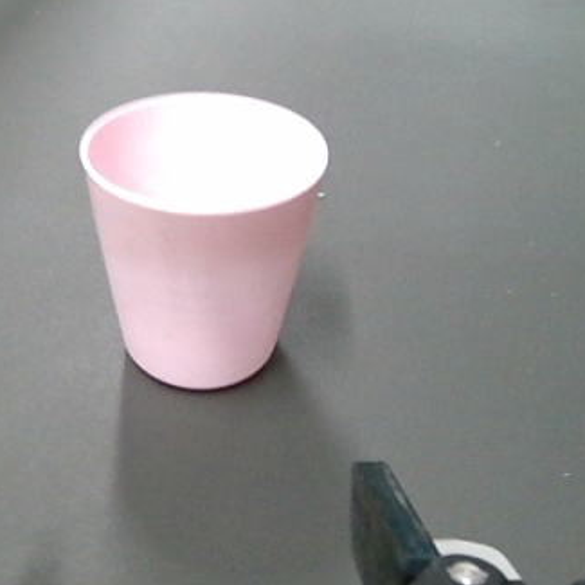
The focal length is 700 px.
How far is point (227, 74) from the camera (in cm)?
47.9
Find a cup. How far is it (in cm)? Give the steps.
Pixel: (200, 179)
Edge pixels: (190, 94), (252, 373)
Size in pixels = sqrt((252 - 190)^2 + (373 - 94)^2) = 286 px
Physical size: about 9.9 cm
Depth = focal length * physical size / size in pixels = 700 * 9.9 / 286 = 24.2 cm
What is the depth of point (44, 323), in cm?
27.0
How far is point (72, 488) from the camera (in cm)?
20.9
